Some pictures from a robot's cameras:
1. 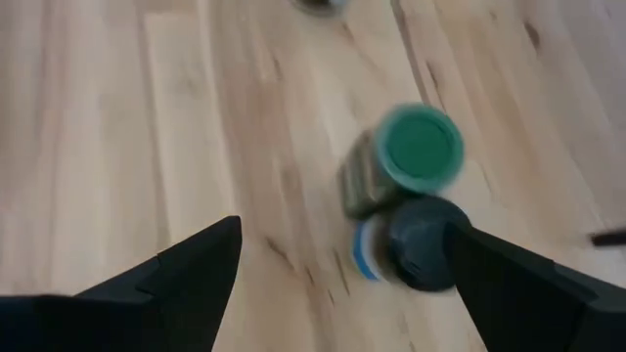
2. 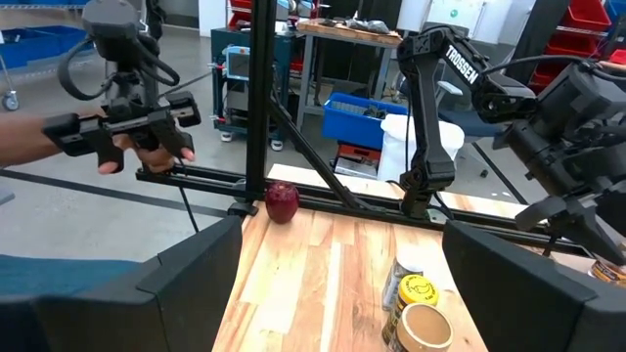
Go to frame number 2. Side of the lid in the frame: right.
